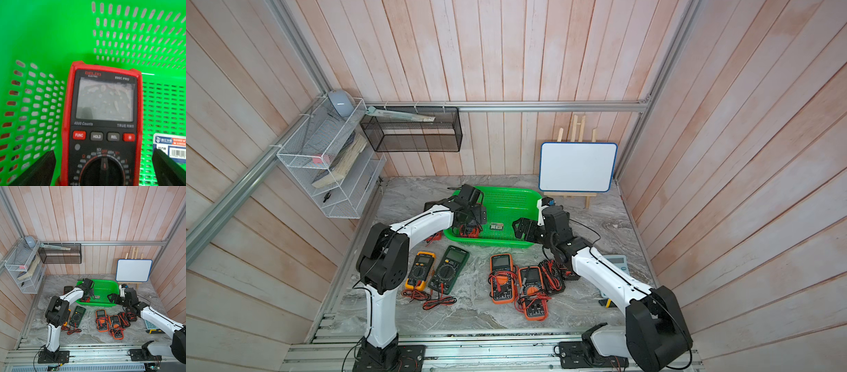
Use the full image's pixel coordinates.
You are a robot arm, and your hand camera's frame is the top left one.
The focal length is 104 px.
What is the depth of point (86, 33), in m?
0.107
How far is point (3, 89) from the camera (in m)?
0.068
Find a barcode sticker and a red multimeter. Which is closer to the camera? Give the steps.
Barcode sticker: at (172, 150), depth: about 14.6 cm
Red multimeter: at (102, 99), depth: about 10.1 cm
Comparison: 10.1 < 14.6
Answer: red multimeter
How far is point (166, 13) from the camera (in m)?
0.085
